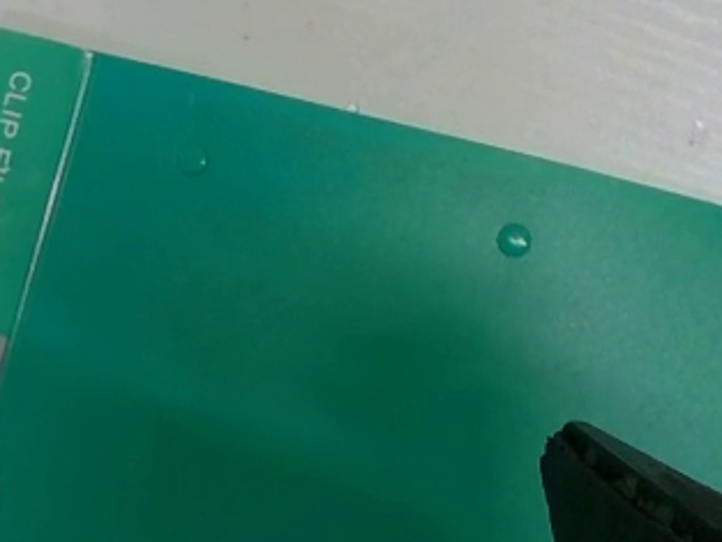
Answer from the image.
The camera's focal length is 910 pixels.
Range to the surface at (483, 227) (m)? 0.239
Find the depth of the surface at (524, 462). [m] 0.233
So how far away from us is the surface at (432, 236) in this picture (m)? 0.240
I'd like the distance from the camera to the surface at (381, 282). [m] 0.241
The surface at (524, 462) from the surface at (700, 12), distance (m)? 0.123
Taking depth into account, what's the distance between the surface at (554, 300) and the surface at (280, 305) (m)? 0.071
Report the depth value at the surface at (700, 12). [m] 0.241
How far into the scene is the surface at (280, 305), counting from the camera (m)? 0.243
